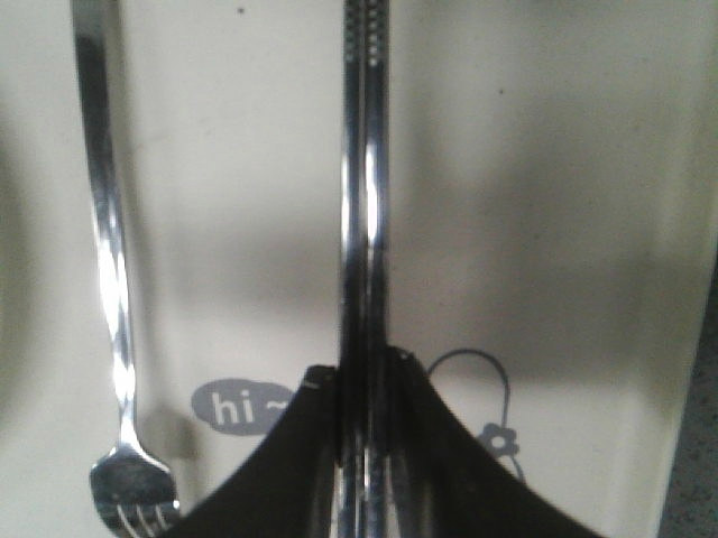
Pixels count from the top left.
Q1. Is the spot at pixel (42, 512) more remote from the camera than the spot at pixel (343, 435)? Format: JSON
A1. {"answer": true}

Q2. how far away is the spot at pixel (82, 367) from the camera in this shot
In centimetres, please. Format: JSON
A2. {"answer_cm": 15.9}

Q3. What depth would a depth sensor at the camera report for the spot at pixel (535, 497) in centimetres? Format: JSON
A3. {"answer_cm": 6.8}

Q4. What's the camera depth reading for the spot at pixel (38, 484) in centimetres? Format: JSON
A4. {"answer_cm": 17.1}

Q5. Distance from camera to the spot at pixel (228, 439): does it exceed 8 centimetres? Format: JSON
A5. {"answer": true}

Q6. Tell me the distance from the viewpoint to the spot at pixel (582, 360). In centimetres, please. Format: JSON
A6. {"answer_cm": 14.9}

